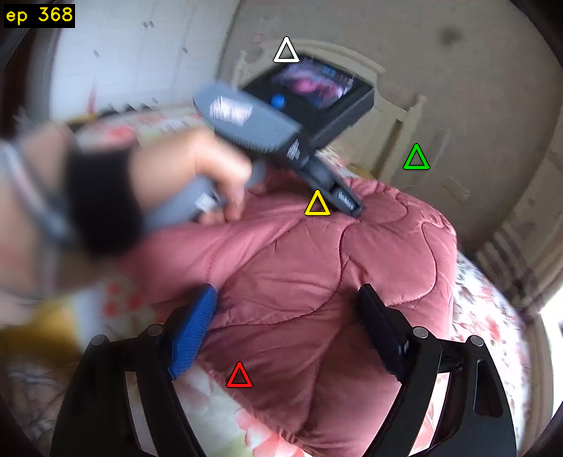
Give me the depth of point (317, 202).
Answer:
Approximately 176 millimetres
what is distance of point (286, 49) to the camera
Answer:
Approximately 1119 millimetres
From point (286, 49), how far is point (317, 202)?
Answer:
Approximately 1574 millimetres
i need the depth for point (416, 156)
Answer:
Approximately 936 millimetres
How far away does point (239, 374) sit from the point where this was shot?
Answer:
Approximately 87 millimetres
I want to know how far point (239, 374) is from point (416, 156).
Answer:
Approximately 1205 millimetres
